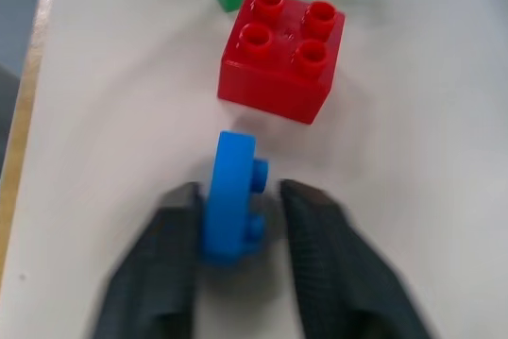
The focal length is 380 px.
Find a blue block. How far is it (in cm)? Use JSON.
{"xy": [231, 196], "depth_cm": 8.9}
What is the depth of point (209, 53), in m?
0.128
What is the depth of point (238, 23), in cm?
10.9
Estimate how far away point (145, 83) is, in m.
0.121
